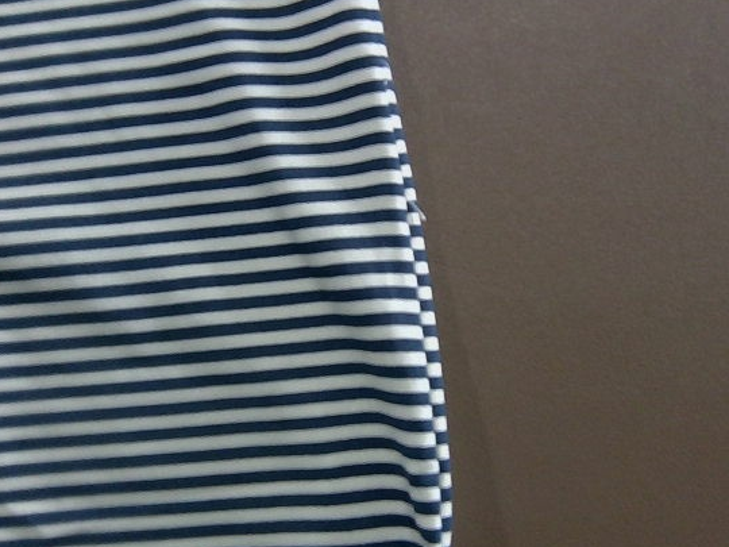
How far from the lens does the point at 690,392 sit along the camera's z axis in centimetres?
15.8

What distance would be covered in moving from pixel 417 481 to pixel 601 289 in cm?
6.8

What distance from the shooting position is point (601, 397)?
159 mm

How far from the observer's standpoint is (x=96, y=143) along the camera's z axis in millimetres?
177

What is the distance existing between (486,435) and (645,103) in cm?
9.7

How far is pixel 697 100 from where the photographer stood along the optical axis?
163 mm

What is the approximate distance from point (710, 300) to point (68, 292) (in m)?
0.172

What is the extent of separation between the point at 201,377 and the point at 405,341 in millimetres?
55

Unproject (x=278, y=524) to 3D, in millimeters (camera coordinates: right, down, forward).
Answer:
(-21, 63, 156)

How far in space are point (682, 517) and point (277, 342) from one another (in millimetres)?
113

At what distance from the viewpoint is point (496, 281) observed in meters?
0.163

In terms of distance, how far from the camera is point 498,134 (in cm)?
16.6

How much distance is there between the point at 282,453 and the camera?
6.23 inches

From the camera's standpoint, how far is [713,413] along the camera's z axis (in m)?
0.157

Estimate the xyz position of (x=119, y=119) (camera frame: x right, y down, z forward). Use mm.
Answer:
(-68, -43, 177)

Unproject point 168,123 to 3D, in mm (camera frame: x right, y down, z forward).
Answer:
(-54, -41, 174)

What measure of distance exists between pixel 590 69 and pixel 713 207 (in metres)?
0.049

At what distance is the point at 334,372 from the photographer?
159 mm
